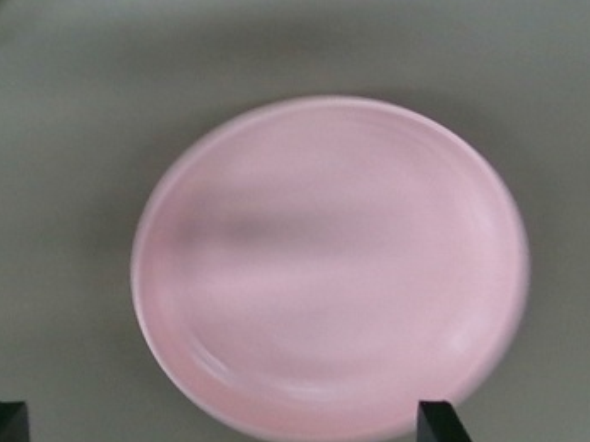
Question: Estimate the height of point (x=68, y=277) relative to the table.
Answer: 0 millimeters

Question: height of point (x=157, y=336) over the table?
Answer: 22 millimeters

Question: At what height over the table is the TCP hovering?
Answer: 184 millimeters

